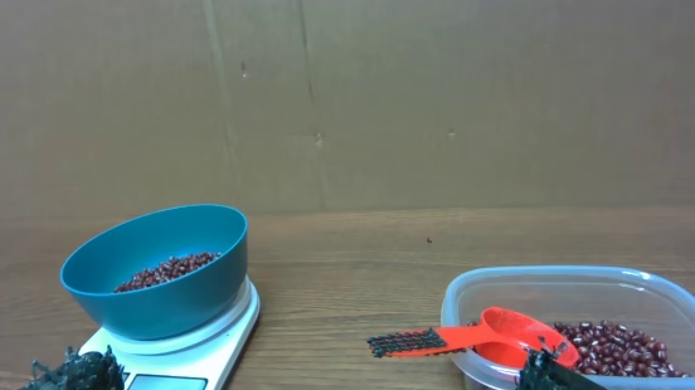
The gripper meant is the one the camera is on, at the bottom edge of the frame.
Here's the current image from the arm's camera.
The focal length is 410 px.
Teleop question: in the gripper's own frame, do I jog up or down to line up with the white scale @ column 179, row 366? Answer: down
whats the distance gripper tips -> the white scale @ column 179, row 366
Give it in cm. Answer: 28.6 centimetres
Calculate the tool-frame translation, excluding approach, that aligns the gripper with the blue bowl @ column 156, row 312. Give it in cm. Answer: left by 13.1 centimetres; down by 12.4 centimetres
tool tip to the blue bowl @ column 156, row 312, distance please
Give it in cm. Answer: 26.1 centimetres
